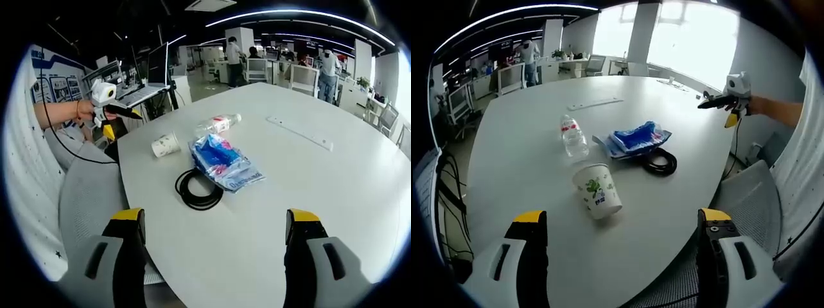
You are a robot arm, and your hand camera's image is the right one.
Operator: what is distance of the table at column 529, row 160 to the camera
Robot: That's 28.2 centimetres.
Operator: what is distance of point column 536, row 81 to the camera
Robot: That's 213.6 centimetres.
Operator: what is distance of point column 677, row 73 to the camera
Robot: That's 213.4 centimetres.
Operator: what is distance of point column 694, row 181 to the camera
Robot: That's 32.1 centimetres.
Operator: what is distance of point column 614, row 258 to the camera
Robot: That's 16.9 centimetres.
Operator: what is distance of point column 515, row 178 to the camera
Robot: That's 23.6 centimetres.
